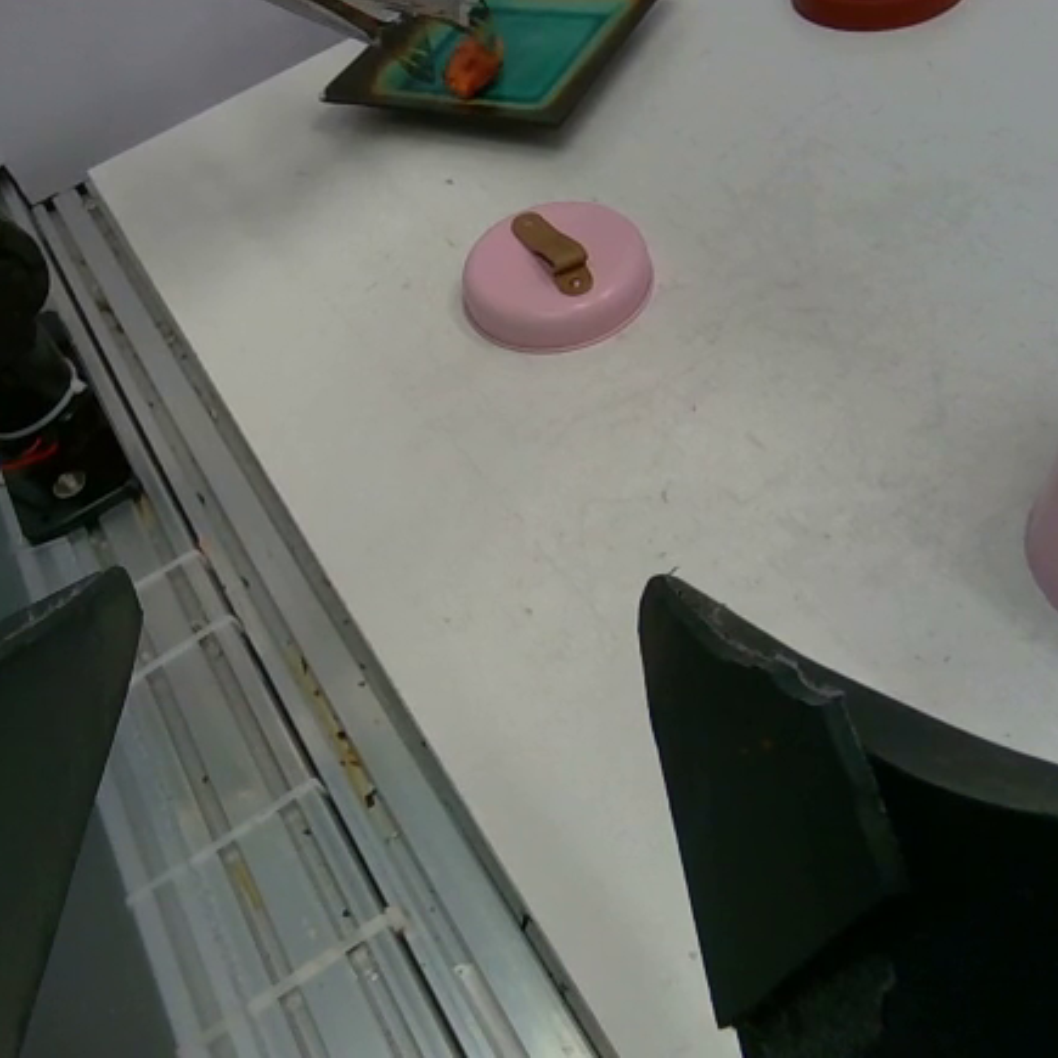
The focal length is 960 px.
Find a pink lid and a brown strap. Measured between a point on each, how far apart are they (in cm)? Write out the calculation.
Pink lid: pixel (514, 302), depth ≈ 52.7 cm
Brown strap: pixel (563, 256), depth ≈ 52.7 cm
Gap in the image plane ≈ 3.7 cm
Depth gap = 52.7 - 52.7 = 0.0 cm
Total distance = √(gap in the image plane² + depth gap²) = √(3.7² + 0.0²) = 3.7 cm
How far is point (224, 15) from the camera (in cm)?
80.7
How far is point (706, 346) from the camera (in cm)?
50.6
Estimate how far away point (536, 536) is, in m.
0.458
